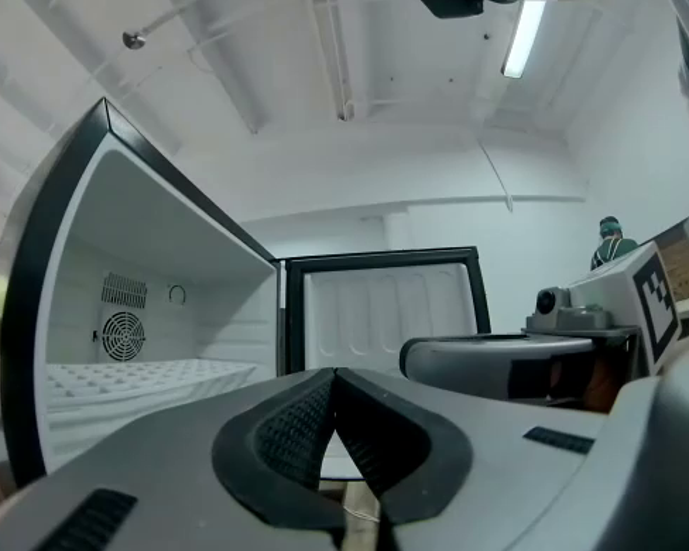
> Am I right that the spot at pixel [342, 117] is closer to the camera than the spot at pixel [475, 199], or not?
No
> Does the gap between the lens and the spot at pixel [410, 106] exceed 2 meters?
Yes
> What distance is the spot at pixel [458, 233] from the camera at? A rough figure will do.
2.2 meters
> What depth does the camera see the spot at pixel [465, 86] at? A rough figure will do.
2.1 meters
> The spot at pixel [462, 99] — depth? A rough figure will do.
2.3 meters
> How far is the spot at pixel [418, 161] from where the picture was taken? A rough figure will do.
2.4 meters
